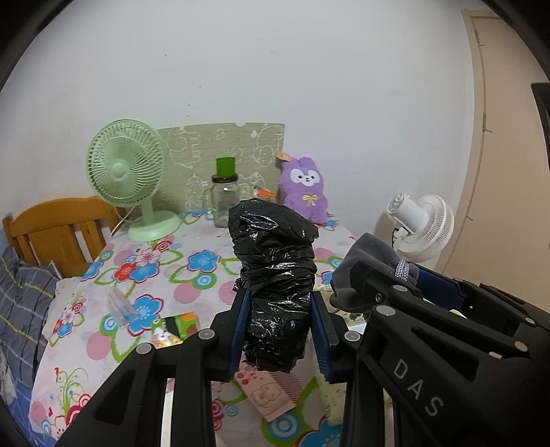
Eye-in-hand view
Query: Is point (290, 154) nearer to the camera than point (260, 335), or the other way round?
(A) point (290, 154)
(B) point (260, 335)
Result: B
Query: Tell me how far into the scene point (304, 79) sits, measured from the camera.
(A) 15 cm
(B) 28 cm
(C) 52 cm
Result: C
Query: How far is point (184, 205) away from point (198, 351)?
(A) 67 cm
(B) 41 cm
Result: A
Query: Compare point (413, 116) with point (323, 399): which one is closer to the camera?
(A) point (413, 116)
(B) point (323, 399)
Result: B
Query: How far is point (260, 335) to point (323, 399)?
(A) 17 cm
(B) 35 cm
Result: A
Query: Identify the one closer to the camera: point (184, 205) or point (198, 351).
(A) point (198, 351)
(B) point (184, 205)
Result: A
